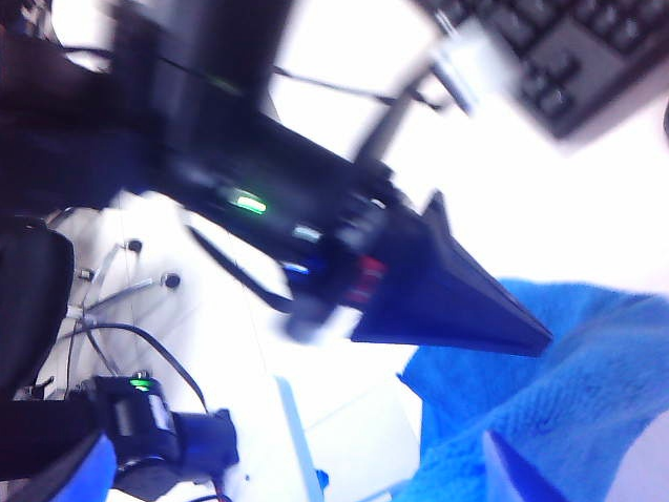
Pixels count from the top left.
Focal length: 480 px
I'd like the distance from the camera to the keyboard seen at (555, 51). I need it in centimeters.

33.8

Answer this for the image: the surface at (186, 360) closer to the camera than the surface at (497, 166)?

no

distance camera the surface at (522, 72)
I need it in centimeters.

35.1

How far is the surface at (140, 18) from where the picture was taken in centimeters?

17.4

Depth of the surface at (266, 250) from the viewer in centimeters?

19.9

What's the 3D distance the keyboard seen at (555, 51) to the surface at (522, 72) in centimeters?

2.4

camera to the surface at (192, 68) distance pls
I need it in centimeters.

17.8

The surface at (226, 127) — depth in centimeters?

19.5

